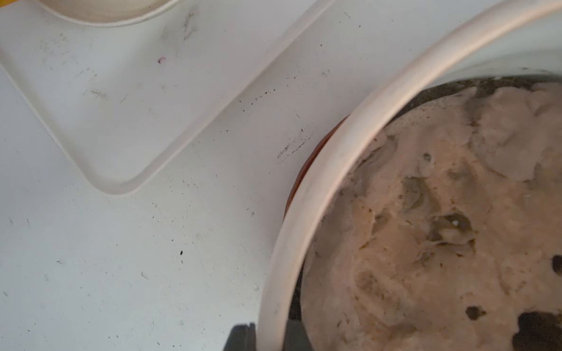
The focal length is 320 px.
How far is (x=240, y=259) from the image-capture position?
0.747ft

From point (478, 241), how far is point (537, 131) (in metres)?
0.043

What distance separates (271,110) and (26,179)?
198 millimetres

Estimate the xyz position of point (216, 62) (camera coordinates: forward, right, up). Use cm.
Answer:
(21.5, -4.6, 7.5)

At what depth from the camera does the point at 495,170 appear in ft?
0.416

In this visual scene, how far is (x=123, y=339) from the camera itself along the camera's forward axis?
23.3 centimetres

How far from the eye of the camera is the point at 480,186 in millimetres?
127

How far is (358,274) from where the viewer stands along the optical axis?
124mm

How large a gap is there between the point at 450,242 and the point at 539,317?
0.123 feet

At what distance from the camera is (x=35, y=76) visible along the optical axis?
218 millimetres

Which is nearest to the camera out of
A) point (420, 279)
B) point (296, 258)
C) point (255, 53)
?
point (296, 258)

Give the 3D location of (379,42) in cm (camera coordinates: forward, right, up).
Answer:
(21.7, 6.4, 8.4)

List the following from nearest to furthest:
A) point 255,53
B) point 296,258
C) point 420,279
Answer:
1. point 296,258
2. point 420,279
3. point 255,53

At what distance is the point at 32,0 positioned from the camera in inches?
8.43

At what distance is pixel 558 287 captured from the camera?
0.427 ft

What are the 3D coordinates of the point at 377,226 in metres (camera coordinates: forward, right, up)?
(0.124, 0.033, -0.016)

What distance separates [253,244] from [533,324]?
0.144 meters

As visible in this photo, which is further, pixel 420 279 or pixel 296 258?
pixel 420 279

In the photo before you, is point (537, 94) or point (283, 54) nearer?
point (537, 94)

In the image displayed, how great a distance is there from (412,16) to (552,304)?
6.51 inches

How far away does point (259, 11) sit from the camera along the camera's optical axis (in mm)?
213

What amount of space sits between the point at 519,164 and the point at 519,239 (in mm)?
25

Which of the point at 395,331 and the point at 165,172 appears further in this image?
the point at 165,172
